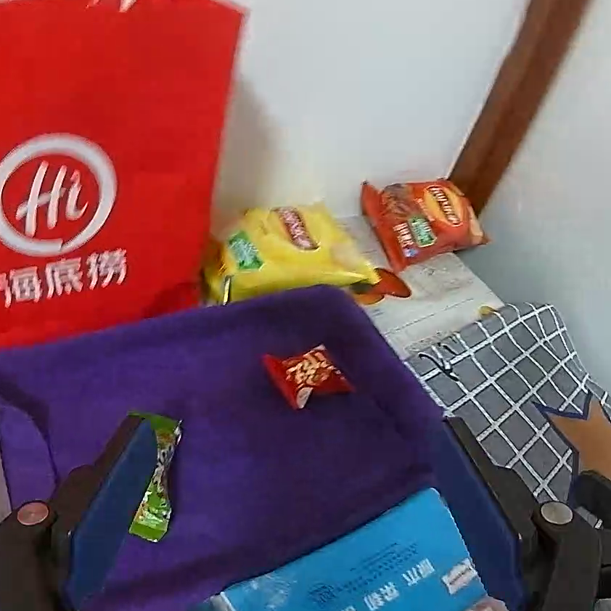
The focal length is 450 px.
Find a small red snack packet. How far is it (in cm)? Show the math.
Pixel: (308, 375)
Endpoints: (275, 385), (334, 365)
Apparent span = sqrt((334 - 275)^2 + (385 - 365)^2) = 62 px
Physical span: about 5.2 cm
Depth = focal length * physical span / apparent span = 450 * 5.2 / 62 = 37.7 cm
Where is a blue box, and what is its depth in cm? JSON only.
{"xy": [353, 600], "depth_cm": 20.7}
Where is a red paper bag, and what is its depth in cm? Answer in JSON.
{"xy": [48, 172], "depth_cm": 22.7}
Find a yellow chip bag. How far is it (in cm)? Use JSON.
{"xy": [287, 252], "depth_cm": 43.8}
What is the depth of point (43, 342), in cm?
30.3
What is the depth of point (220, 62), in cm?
23.2
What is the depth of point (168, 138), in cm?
25.5
